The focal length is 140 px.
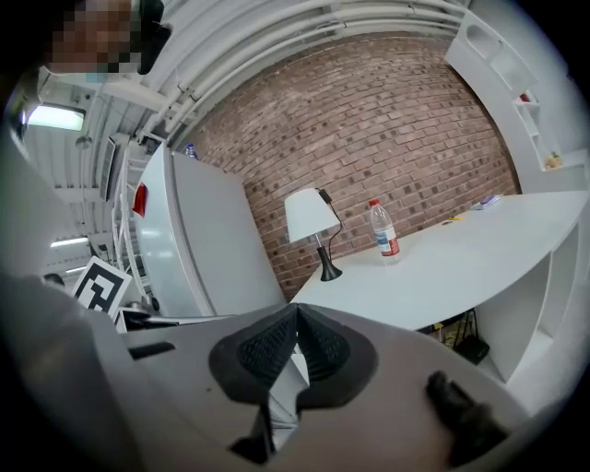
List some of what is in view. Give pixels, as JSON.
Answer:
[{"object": "desk", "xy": [462, 258]}]

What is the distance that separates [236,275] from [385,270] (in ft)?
2.01

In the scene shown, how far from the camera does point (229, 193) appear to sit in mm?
760

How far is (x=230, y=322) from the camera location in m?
0.07

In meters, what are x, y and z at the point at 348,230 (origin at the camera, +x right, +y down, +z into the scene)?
(0.306, -0.022, 0.802)

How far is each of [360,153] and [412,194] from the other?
1.294ft

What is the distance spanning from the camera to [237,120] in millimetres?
959

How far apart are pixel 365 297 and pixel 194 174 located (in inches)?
32.59

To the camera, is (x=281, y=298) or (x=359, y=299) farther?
(x=281, y=298)

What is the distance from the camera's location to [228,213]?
2.290 ft

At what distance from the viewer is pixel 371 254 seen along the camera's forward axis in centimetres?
61.9

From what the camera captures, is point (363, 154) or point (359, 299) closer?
point (359, 299)

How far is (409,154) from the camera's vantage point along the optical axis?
0.64 metres

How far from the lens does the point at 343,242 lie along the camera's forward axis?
0.82 m

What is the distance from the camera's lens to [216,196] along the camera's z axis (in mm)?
646

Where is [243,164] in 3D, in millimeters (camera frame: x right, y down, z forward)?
(-419, -547, 980)

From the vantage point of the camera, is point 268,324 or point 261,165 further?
point 261,165

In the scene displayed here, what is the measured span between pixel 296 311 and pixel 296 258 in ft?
2.69
